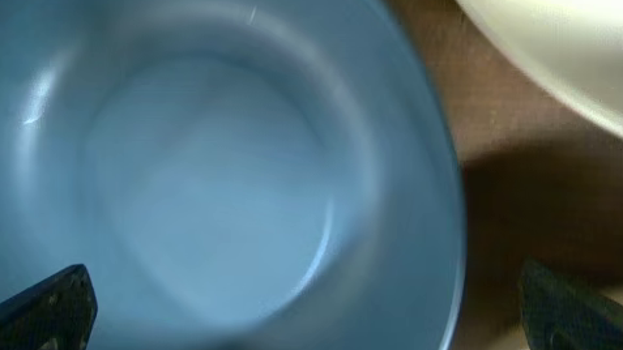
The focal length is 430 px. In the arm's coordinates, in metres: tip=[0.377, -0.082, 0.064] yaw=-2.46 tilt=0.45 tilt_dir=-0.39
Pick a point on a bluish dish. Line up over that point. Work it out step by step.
Bluish dish: pixel (171, 127)
Where the gripper would land: (338, 216)
Error right in the picture ≈ -0.073 m
Error up in the picture ≈ 0.034 m
Picture right, in the arm's axes = (cos(yaw), sin(yaw)) = (cos(-2.46), sin(-2.46)) = (-0.777, -0.630)
Picture up, in the arm's axes = (-sin(yaw), cos(yaw)) = (0.630, -0.777)
Move = error right × picture right + error up × picture up = -0.073 × (-0.777, -0.630) + 0.034 × (0.630, -0.777) = (0.078, 0.020) m
New position = tip + move = (0.377, -0.082) + (0.078, 0.020) = (0.455, -0.062) m
Distance to move = √(0.078² + 0.020²) = 0.081 m
Already lined up (within 0.02 m)? 0.081 ≥ 0.02, so no
